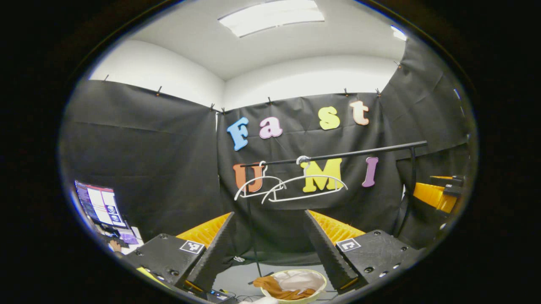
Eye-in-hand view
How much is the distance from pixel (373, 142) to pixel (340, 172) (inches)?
15 inches
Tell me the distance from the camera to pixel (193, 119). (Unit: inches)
43 inches
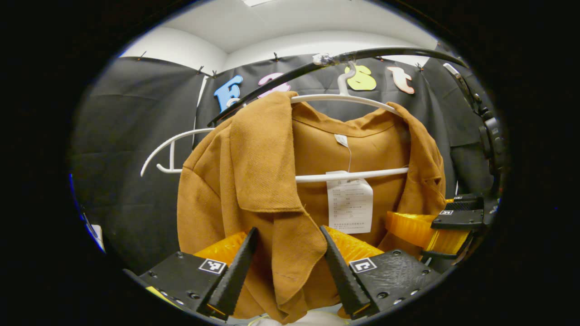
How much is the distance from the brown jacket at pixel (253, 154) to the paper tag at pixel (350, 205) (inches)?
4 inches
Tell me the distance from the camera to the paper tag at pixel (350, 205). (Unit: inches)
6 inches
